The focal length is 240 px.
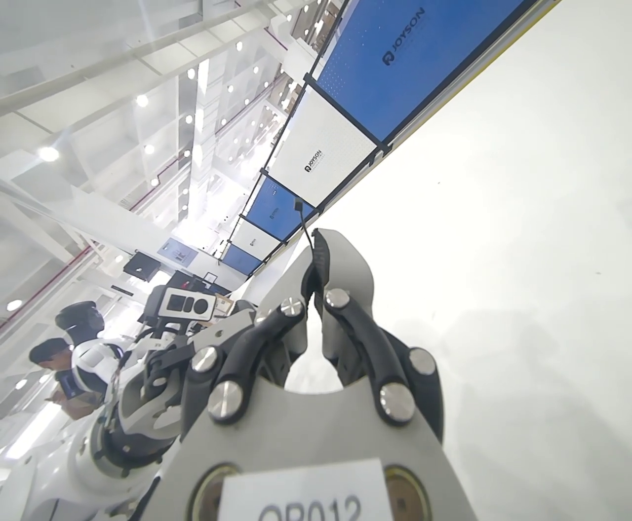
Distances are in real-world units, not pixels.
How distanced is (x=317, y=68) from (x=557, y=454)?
262.2 centimetres

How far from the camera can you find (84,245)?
6153 millimetres

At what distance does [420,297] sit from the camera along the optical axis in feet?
0.707

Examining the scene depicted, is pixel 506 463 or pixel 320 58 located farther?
pixel 320 58

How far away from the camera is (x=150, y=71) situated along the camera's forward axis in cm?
549.3

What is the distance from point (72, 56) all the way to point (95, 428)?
798.9 centimetres

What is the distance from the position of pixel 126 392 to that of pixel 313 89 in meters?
2.609

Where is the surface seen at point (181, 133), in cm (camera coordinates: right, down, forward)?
(-461.0, -377.9, 726.6)

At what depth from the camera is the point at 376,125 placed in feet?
7.521

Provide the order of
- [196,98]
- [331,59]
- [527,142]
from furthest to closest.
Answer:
[196,98], [331,59], [527,142]

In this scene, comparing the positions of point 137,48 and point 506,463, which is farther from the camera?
point 137,48

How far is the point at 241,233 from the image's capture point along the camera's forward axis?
4.220 metres

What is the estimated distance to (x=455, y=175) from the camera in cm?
26.9

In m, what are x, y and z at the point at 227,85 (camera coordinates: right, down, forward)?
(-3.036, -5.310, 7.199)

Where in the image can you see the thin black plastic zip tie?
(299, 206)

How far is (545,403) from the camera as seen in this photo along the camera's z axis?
11.1cm

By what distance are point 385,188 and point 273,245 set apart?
3.972 m

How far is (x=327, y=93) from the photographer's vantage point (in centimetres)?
217.1
